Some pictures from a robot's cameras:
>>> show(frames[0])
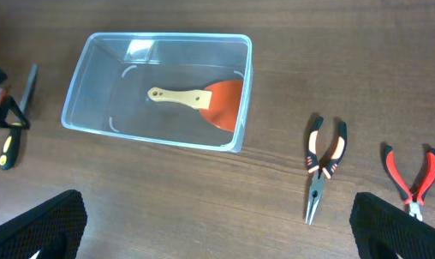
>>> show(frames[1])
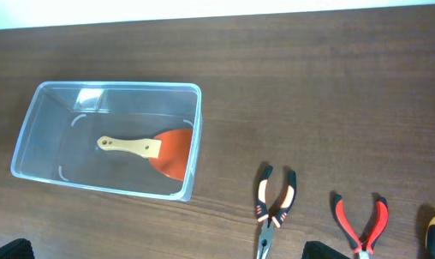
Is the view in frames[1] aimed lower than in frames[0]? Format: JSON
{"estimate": "no"}
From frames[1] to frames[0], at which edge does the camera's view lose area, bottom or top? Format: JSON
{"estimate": "top"}
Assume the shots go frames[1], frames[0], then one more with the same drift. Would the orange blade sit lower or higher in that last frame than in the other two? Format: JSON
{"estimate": "higher"}
